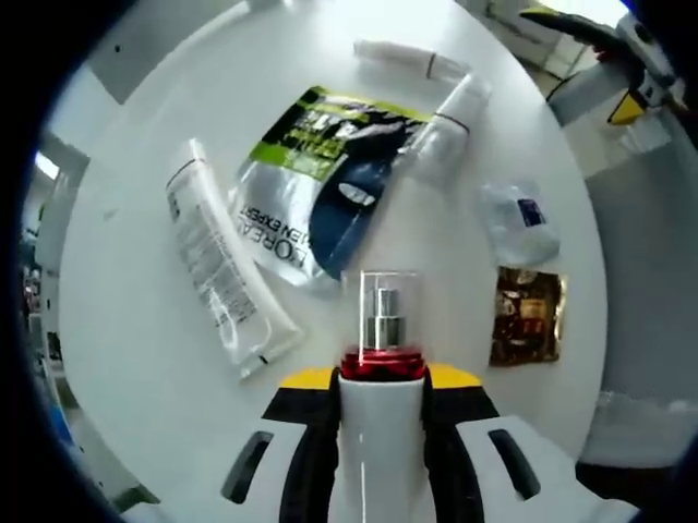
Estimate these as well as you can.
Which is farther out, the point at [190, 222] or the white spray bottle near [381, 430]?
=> It would be the point at [190, 222].
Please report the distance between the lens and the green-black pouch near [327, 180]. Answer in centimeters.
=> Depth: 14.1 centimeters.
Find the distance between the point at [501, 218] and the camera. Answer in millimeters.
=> The point at [501, 218] sits about 138 millimeters away.
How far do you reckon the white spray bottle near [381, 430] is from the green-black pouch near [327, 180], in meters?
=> That's roughly 0.144 meters.
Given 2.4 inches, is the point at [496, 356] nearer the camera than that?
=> No.
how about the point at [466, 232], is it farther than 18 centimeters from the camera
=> No.
